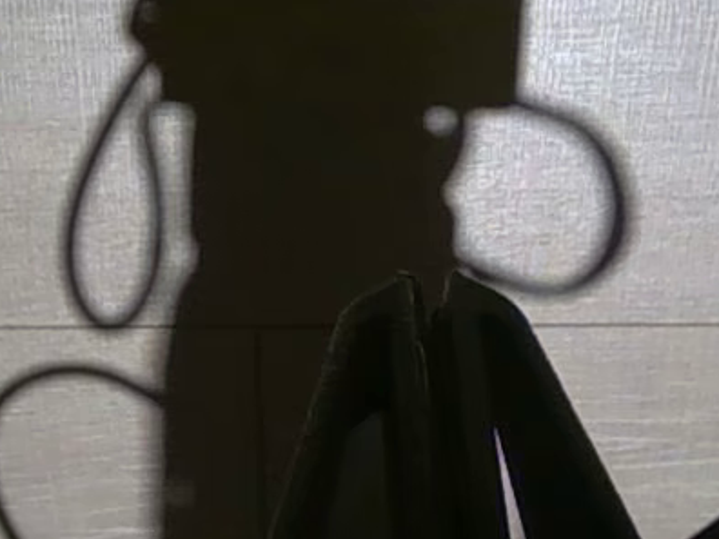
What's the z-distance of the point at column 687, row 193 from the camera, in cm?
44.6 cm.
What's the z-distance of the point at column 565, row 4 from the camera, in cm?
42.4 cm.
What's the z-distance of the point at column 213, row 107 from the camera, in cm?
43.3 cm.
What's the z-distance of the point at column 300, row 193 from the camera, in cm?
44.4 cm.
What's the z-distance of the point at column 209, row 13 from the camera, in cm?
42.3 cm.
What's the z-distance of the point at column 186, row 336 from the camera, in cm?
46.0 cm.
